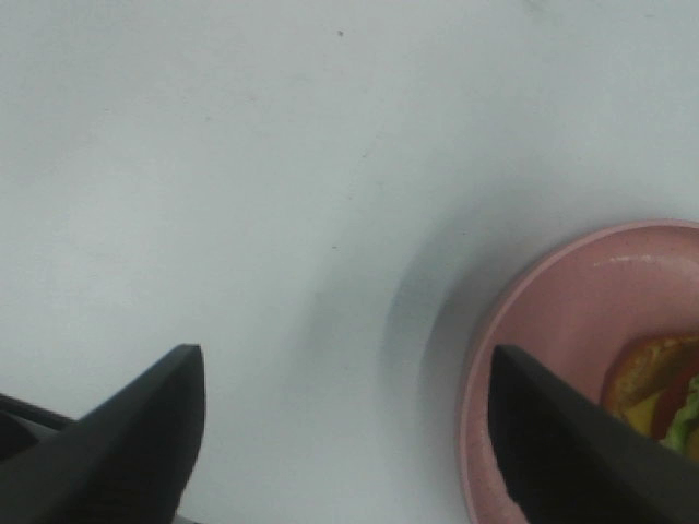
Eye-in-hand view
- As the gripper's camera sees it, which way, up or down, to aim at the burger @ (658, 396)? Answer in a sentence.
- Move down in the image.
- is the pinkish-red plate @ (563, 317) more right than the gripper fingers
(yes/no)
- yes
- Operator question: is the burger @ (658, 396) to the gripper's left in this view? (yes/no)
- no
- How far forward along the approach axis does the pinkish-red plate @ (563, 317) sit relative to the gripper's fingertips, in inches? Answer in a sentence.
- I'd say 5.3 inches.
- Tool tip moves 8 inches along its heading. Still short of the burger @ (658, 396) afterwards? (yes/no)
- no
